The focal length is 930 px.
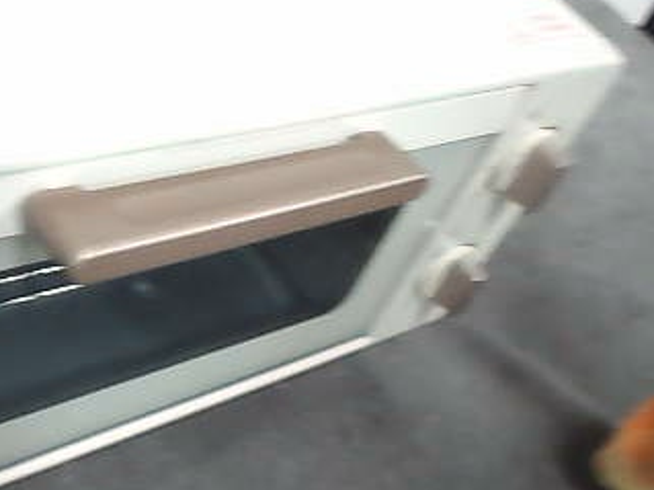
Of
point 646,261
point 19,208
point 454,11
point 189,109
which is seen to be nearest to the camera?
point 19,208

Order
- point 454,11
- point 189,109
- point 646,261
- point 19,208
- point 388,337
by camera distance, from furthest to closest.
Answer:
point 646,261, point 388,337, point 454,11, point 189,109, point 19,208

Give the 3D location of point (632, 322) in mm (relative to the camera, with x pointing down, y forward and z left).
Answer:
(54, 642, -208)

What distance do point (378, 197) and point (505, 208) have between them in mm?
168

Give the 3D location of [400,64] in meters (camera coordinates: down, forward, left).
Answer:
(-0.062, 0.333, -0.026)

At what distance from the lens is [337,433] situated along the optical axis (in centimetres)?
47.3

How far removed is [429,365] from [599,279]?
7.44 inches

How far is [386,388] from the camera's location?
1.667 feet

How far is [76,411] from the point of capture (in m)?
0.354

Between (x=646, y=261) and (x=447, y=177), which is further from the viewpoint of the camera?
(x=646, y=261)

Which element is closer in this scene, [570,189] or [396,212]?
[396,212]

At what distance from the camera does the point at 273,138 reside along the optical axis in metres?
0.291

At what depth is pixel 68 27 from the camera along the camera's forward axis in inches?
10.82

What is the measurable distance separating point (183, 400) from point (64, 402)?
0.234ft

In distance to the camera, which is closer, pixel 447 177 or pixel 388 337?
pixel 447 177

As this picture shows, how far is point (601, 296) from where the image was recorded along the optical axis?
25.57 inches

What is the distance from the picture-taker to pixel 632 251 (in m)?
0.705

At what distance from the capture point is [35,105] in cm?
24.5

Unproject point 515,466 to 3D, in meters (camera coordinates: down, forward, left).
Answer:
(0.121, 0.505, -0.103)

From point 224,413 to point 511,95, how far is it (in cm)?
20.4

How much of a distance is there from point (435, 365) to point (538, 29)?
0.213 metres

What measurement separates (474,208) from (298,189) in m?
0.171

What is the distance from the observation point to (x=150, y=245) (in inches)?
9.55
